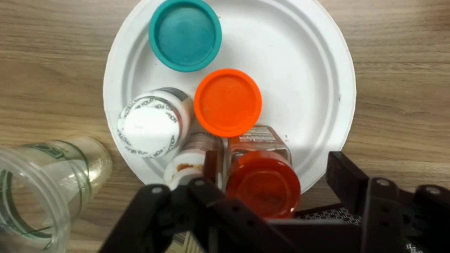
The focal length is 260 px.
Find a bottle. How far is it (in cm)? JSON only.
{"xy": [263, 183], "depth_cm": 14.5}
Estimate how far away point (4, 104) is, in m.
0.246
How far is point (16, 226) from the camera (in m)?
0.197
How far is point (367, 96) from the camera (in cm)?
24.4
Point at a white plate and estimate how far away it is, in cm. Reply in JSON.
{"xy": [285, 46], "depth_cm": 23.2}
